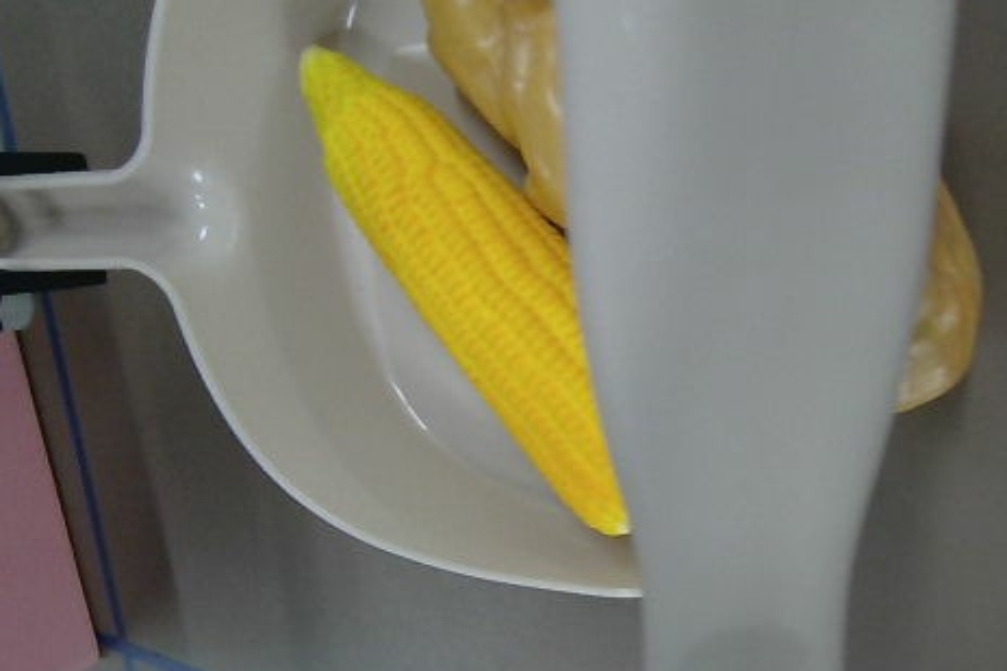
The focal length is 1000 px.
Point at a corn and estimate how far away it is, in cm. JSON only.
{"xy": [472, 252], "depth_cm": 29.0}
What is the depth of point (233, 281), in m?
0.34
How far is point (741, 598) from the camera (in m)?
0.11
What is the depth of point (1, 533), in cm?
55.6
